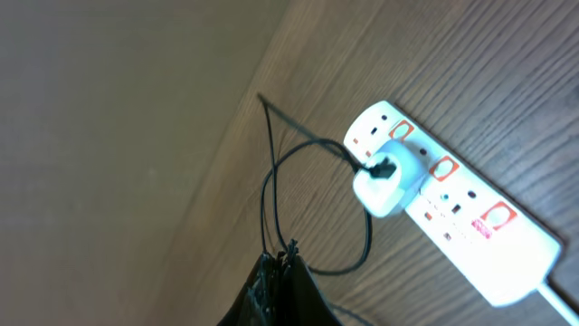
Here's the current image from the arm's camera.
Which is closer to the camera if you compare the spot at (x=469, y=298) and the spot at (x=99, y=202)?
The spot at (x=469, y=298)
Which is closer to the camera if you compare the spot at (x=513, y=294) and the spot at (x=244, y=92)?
The spot at (x=513, y=294)
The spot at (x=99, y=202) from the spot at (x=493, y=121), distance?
0.655 meters
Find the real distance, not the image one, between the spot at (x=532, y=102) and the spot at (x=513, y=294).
0.149 meters
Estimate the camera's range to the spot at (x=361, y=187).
0.277 meters
